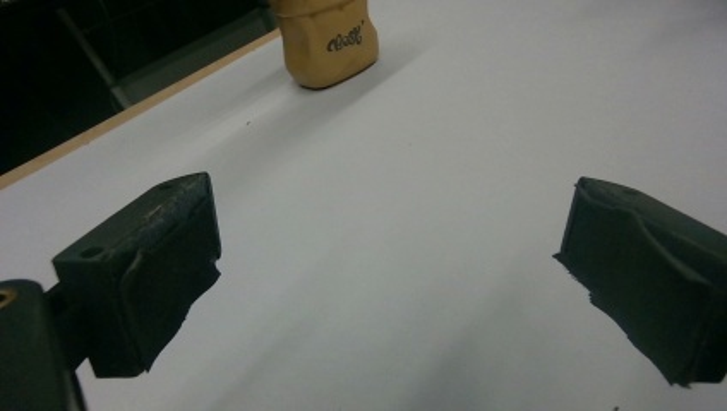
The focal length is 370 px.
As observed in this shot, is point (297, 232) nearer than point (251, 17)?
Yes

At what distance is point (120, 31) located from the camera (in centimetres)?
140.8

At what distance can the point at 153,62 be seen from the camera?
1511 millimetres

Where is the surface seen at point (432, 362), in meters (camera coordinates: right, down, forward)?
(0.025, 0.057, 0.136)

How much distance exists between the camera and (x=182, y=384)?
150 mm

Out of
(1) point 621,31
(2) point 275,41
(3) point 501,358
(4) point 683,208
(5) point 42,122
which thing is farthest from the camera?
(5) point 42,122

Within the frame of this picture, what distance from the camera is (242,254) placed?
7.78 inches

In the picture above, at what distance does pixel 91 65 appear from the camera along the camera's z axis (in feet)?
4.351

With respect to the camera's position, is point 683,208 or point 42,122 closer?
point 683,208

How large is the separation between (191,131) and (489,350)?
0.965 ft

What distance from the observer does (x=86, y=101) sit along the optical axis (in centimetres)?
136.1

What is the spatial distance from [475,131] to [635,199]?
0.530ft

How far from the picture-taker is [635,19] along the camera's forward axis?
0.287 meters

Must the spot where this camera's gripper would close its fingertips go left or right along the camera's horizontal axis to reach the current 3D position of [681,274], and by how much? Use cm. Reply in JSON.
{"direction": "right", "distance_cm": 4.4}

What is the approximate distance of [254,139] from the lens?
0.932ft

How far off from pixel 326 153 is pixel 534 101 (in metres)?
0.139

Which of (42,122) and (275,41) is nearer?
(275,41)

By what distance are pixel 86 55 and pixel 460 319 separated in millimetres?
1647

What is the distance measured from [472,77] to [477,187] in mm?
122

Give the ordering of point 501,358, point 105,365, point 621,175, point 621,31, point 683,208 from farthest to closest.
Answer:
point 621,31 > point 621,175 > point 683,208 > point 501,358 > point 105,365

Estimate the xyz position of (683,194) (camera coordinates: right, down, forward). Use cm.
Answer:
(14.2, -0.5, 16.4)

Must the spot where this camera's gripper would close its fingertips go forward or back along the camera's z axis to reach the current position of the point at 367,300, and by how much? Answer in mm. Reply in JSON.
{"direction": "forward", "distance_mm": 49}

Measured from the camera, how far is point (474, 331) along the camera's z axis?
0.461 feet

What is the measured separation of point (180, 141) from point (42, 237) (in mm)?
117

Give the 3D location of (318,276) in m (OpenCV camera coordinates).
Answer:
(-0.021, 0.033, 0.176)

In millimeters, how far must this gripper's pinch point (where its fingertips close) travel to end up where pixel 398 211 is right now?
84

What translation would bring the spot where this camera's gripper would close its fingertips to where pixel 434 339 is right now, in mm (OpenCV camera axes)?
(17, 49, 30)
